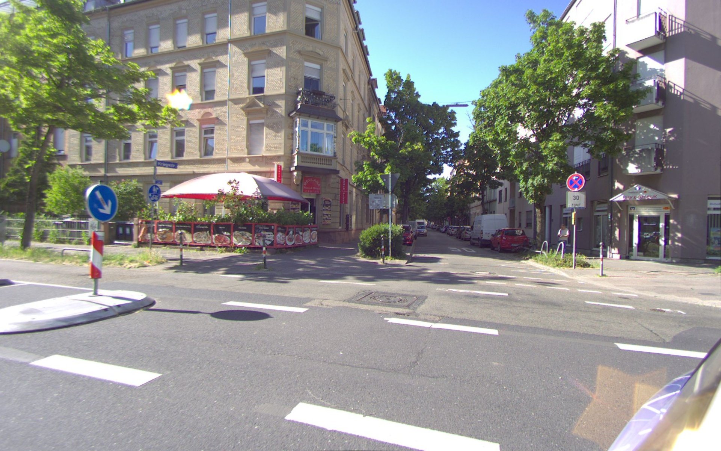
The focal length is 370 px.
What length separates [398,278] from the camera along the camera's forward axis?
9818 millimetres

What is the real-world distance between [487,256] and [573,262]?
4.51 meters

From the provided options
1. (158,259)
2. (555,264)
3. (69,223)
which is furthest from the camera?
(69,223)

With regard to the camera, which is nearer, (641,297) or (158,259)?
(641,297)

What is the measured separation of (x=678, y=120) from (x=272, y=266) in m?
18.0

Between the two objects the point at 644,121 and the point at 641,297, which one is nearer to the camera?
the point at 641,297

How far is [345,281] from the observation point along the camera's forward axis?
9.03 m

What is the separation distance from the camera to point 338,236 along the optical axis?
24381mm

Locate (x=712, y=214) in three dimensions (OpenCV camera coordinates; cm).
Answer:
(1813, -31, 1894)

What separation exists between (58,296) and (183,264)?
5.24m

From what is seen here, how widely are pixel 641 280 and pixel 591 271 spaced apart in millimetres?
1778

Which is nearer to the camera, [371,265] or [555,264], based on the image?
[371,265]

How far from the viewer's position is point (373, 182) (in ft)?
65.0

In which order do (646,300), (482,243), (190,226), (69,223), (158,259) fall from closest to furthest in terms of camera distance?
(646,300) < (158,259) < (190,226) < (69,223) < (482,243)

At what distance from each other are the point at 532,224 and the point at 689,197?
37.6 ft

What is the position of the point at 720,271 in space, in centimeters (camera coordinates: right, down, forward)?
(1181, 158, 1207)

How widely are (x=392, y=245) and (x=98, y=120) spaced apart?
1201 centimetres

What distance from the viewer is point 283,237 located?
53.9 feet

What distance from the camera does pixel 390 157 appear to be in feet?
68.4

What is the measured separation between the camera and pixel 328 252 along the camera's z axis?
16.7m

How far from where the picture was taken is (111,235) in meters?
19.7

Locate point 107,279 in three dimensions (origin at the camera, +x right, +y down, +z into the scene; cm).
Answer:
(-597, 134, 899)

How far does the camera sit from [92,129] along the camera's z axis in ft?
43.7
